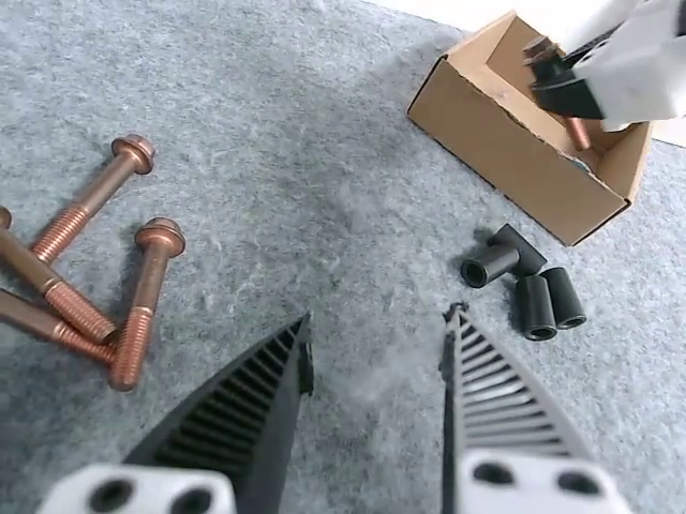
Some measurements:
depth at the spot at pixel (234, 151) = 27 centimetres.
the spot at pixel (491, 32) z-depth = 37 centimetres.
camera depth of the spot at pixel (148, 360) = 19 centimetres.
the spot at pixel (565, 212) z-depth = 32 centimetres.
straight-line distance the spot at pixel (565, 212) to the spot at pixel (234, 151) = 21 centimetres.
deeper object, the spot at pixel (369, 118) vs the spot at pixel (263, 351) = The spot at pixel (369, 118).
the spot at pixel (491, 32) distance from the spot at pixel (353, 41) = 11 centimetres.
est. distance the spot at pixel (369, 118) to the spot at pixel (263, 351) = 25 centimetres.
